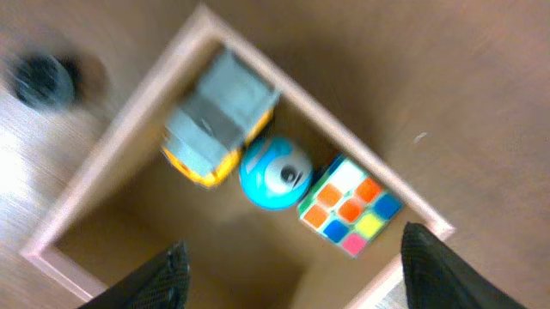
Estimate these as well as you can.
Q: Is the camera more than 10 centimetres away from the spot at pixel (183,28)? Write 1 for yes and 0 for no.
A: 1
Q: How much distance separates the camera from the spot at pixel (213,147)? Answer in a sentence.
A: The distance from the camera to the spot at pixel (213,147) is 19.1 centimetres.
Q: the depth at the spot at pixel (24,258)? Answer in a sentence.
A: The estimated depth of the spot at pixel (24,258) from the camera is 29.5 centimetres.
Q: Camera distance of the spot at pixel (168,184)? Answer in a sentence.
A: Along the camera's viewing axis, the spot at pixel (168,184) is 27.5 centimetres out.
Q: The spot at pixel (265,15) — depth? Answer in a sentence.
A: The range from the camera to the spot at pixel (265,15) is 25.2 centimetres.
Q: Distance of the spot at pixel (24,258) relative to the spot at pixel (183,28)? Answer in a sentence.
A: The spot at pixel (24,258) lies at a distance from the spot at pixel (183,28) of about 29.4 centimetres.
